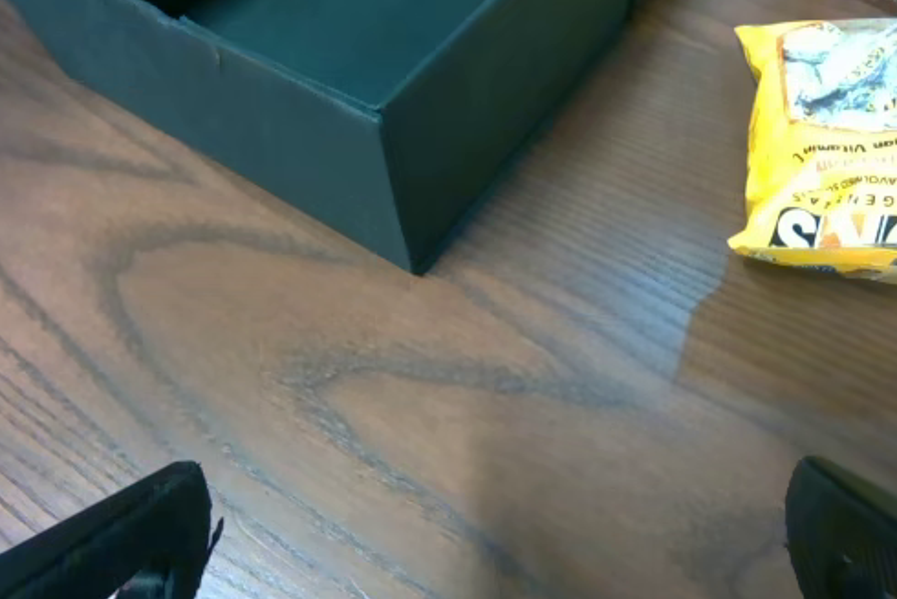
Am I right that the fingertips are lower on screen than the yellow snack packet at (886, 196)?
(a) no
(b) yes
b
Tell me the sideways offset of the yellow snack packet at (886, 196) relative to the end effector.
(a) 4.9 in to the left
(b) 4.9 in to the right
b
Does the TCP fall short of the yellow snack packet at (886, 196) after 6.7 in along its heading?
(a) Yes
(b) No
b
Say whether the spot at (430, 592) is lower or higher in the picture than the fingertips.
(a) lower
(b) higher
a
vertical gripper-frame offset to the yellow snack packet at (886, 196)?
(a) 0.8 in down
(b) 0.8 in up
b
